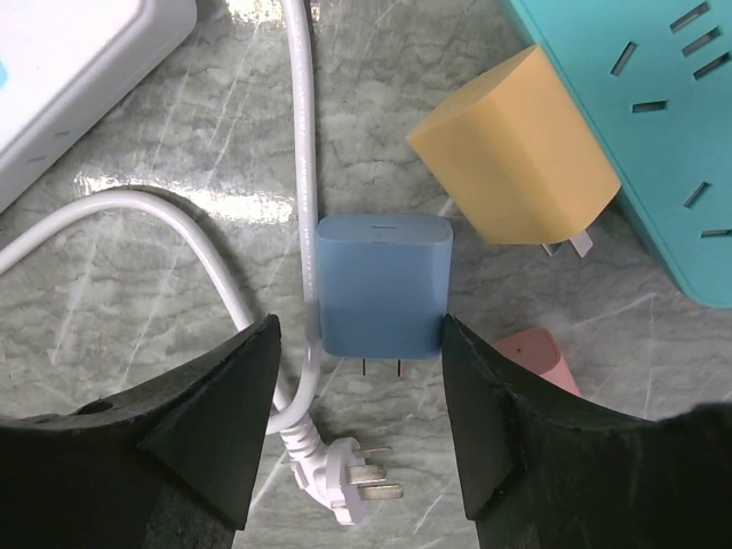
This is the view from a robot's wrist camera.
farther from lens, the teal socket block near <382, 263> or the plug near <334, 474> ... plug
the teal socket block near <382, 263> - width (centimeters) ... 4.0
